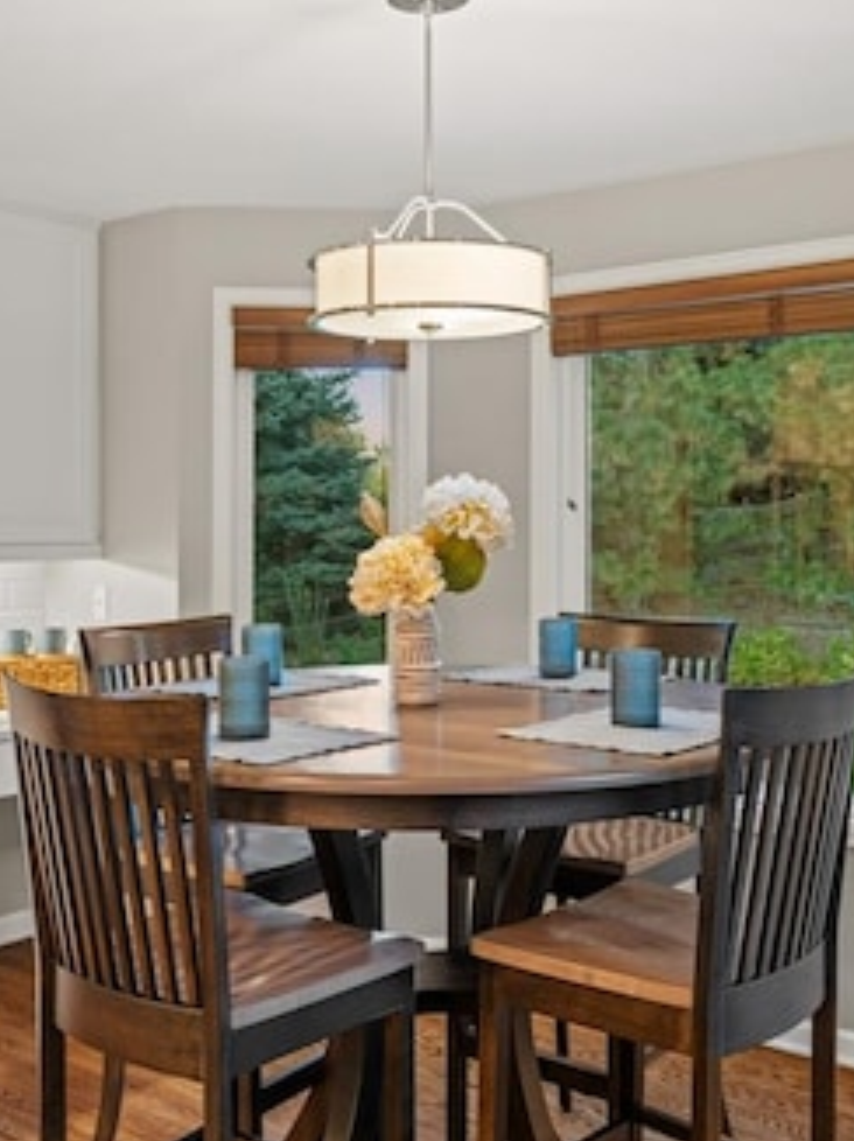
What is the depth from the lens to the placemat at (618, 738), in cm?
244.1
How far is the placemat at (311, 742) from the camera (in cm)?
234.2
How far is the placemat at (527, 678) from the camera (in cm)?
320.2
